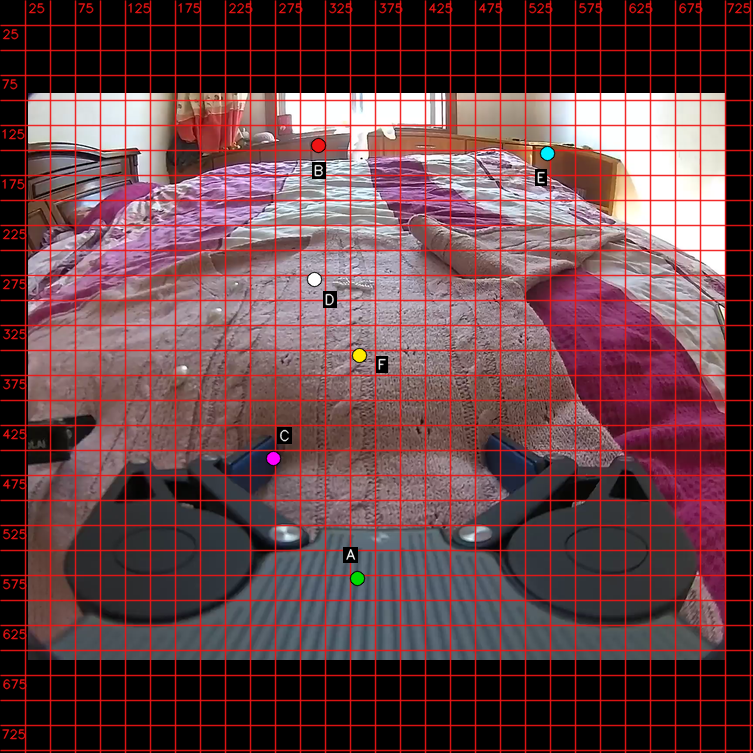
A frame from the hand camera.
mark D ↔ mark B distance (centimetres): 226.9
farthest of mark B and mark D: mark B
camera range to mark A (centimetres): 4.3
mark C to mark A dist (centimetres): 9.2
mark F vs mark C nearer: mark C
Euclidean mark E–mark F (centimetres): 238.0
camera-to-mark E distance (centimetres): 167.1
